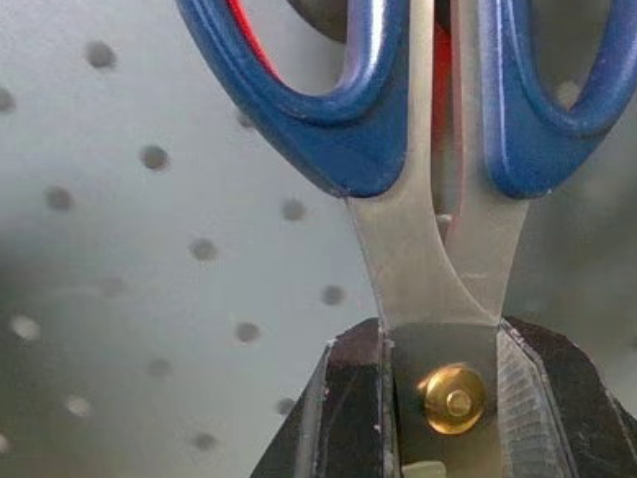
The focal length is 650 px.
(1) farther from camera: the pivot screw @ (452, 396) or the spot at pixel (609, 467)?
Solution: pivot screw @ (452, 396)
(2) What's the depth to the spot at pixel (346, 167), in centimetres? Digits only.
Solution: 8.2
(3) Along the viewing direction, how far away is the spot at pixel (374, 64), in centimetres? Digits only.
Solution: 7.9
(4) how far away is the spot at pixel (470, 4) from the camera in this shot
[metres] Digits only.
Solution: 0.084
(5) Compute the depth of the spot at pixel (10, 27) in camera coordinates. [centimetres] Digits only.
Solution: 16.7
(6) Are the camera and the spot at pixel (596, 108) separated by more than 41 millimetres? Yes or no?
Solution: yes
